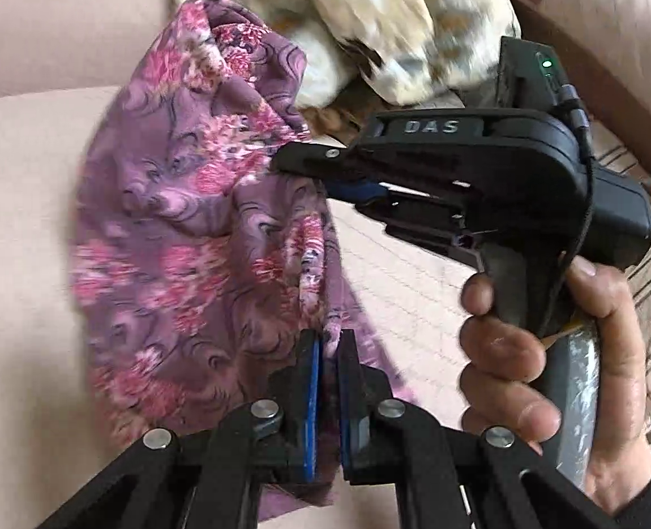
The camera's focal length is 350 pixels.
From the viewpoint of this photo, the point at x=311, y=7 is 33 cm away.
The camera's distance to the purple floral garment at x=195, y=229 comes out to 18 cm.
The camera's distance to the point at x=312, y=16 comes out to 33 cm.
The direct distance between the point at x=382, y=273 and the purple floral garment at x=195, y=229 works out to 24 cm.
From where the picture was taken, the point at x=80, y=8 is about 27 cm away.
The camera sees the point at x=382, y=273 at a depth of 38 cm.
